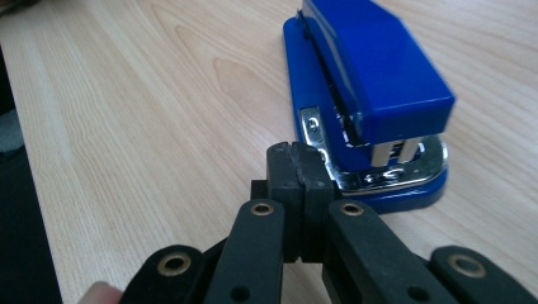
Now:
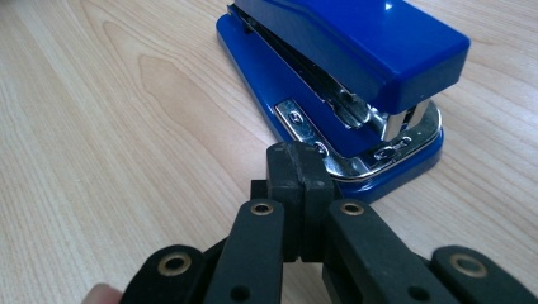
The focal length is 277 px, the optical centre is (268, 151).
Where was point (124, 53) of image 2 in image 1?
[199, 56]
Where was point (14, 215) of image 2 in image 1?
[112, 200]
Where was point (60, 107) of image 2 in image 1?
[142, 103]
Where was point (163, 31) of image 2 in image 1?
[234, 36]
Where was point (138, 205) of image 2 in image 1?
[228, 198]
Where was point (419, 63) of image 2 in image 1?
moved
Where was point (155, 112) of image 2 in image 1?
[235, 112]
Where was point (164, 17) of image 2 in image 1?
[234, 23]
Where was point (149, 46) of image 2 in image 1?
[222, 50]
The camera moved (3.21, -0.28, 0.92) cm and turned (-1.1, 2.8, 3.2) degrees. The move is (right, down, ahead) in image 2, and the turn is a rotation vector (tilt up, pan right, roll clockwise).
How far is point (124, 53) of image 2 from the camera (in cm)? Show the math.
Same point in image 1: (199, 56)
Lens distortion: small
With the camera's turn undone = (199, 56) rotated by (1.1, -2.8, -3.2) degrees = (178, 53)
Disparity in x = 178 − 124 = 54 px
Pixels from centre = 178 − 268 = -90 px
Depth = (focal length × move right − pixels from centre × move ahead) / disparity = (277 × 3.21 − (-90) × 0.92) / 54 = (889.17 − (-82.8)) / 54 = 971.97 / 54 = 18.0 cm
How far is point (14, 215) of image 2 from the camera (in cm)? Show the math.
Same point in image 1: (112, 200)
Lens distortion: small
With the camera's turn undone = (112, 200) rotated by (1.1, -2.8, -3.2) degrees = (97, 205)
Disparity in x = 97 − 14 = 83 px
Pixels from centre = 97 − 268 = -171 px
Depth = (focal length × move right − pixels from centre × move ahead) / disparity = (277 × 3.21 − (-171) × 0.92) / 83 = (889.17 − (-157.32)) / 83 = 1046.49 / 83 = 12.6 cm
